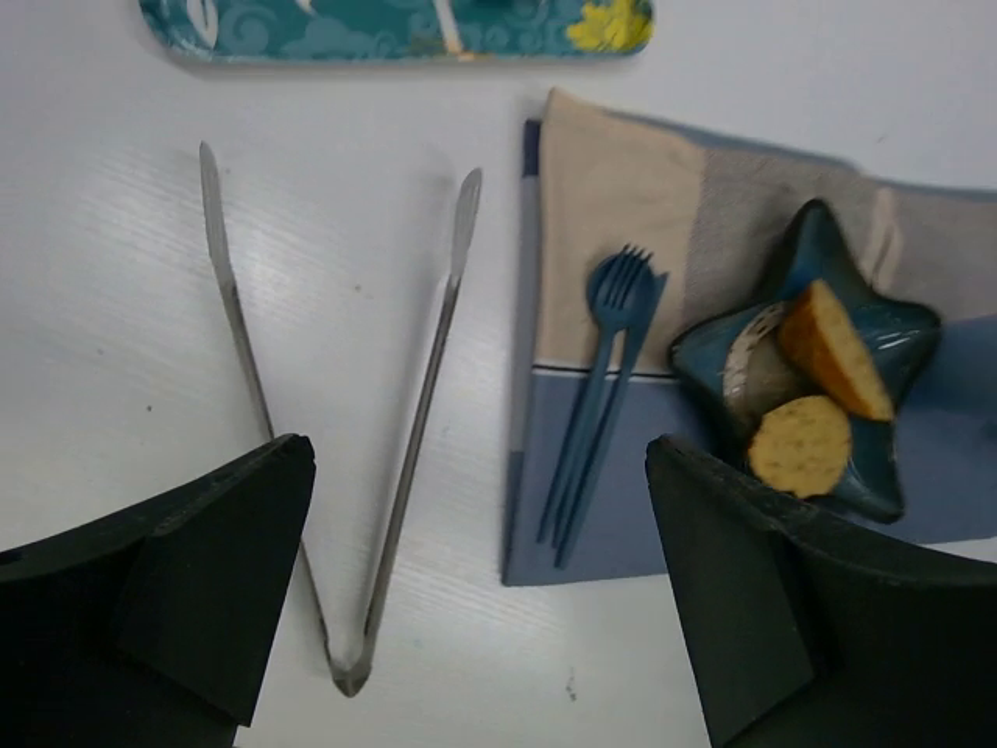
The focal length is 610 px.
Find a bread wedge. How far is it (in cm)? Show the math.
Pixel: (818, 338)
Edges: (808, 375), (864, 344)
Apparent size = sqrt((864 - 808)^2 + (375 - 344)^2) = 64 px
Physical size ≈ 4.1 cm
Depth = focal length * physical size / apparent size = 610 * 4.1 / 64 = 39.1 cm
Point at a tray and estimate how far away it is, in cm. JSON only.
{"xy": [206, 30], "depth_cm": 28.1}
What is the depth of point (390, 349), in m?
0.323
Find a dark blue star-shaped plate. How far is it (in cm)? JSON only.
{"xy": [728, 359], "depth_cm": 38.4}
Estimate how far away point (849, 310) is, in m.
0.404
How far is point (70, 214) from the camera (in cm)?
27.0
